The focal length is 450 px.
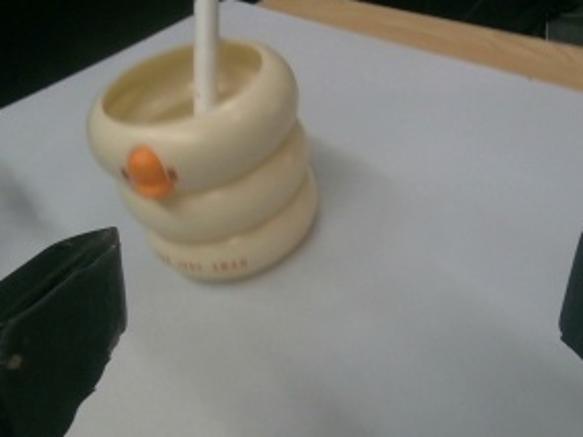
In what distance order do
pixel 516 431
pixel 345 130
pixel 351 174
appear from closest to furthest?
pixel 516 431 → pixel 351 174 → pixel 345 130

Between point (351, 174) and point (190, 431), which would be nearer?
point (190, 431)

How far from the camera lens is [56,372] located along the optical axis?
2.63 inches

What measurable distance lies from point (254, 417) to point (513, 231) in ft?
0.531

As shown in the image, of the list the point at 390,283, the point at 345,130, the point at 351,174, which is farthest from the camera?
the point at 345,130

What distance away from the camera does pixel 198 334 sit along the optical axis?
22.8cm

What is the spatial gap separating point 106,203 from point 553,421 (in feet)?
0.954

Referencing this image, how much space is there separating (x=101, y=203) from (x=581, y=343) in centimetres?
30.6

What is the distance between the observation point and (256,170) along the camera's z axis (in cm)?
19.9

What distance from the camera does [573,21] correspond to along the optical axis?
1.608 meters

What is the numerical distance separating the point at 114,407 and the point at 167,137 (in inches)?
5.08

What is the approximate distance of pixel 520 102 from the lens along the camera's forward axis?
314 mm

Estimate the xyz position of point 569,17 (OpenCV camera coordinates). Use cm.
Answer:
(103.1, -74.4, 163.7)

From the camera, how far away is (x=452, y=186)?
269 millimetres

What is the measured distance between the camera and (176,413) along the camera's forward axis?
0.202m

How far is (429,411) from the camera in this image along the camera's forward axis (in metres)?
0.182

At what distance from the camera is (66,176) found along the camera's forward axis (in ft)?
1.162

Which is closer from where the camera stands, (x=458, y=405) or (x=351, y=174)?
(x=458, y=405)

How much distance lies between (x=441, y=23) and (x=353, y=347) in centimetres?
38.9

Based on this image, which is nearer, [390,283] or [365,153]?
[390,283]

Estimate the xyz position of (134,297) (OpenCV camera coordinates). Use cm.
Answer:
(-8.8, 4.5, 25.3)

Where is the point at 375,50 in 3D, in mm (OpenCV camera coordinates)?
(77, -152, 405)

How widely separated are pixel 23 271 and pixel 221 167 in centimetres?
12.1
